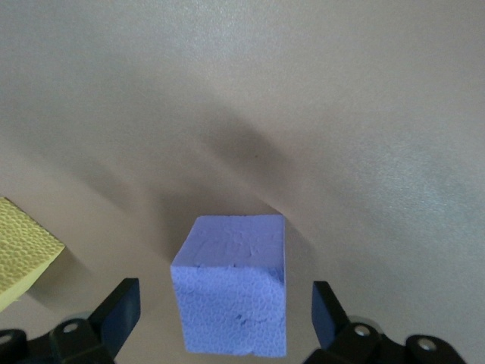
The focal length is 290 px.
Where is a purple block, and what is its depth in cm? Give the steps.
Location: (228, 267)
Edges: (174, 288), (285, 285)
Span in the image = sqrt((285 - 174)^2 + (288 - 285)^2) = 111 px
Actual span: about 5.8 cm
Depth = focal length * actual span / span in the image = 290 * 5.8 / 111 = 15.2 cm
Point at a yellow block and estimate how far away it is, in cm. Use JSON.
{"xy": [29, 248], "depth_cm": 20.8}
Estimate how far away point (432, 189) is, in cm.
18.2
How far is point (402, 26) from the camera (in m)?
0.155
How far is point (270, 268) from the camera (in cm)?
14.4
